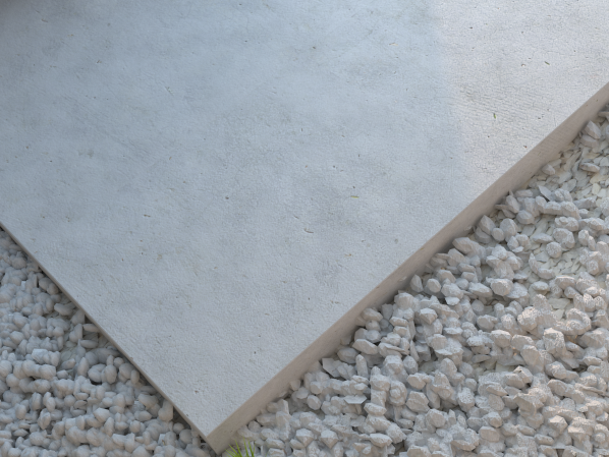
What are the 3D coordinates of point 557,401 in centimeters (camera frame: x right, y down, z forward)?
(58, 40, 201)

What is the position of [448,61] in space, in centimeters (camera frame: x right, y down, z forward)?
(42, -48, 262)

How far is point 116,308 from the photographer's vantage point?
230 centimetres

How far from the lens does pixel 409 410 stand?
2.07m

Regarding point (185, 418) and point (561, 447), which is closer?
point (561, 447)

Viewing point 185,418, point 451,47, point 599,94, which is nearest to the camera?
point 185,418

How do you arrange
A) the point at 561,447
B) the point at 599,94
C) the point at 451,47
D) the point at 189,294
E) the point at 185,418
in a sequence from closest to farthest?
the point at 561,447, the point at 185,418, the point at 189,294, the point at 599,94, the point at 451,47

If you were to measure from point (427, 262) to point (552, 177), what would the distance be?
447 millimetres

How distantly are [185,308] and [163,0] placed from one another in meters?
1.22

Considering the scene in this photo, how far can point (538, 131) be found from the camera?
2396 mm

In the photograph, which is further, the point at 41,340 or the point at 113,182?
the point at 113,182

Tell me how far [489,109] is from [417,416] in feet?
2.99

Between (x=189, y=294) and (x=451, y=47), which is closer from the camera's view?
(x=189, y=294)

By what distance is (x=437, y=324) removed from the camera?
2.15 meters

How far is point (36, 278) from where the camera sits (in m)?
2.51

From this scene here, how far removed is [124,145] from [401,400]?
1143mm

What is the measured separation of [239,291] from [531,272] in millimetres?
742

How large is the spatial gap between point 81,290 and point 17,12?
1.22 m

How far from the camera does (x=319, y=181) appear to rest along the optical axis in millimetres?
2432

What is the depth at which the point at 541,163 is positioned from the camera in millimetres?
2446

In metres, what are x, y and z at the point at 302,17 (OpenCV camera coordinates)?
(0.00, -0.65, 2.85)

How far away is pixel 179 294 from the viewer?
2.29 m

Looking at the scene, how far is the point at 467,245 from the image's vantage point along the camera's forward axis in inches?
90.1
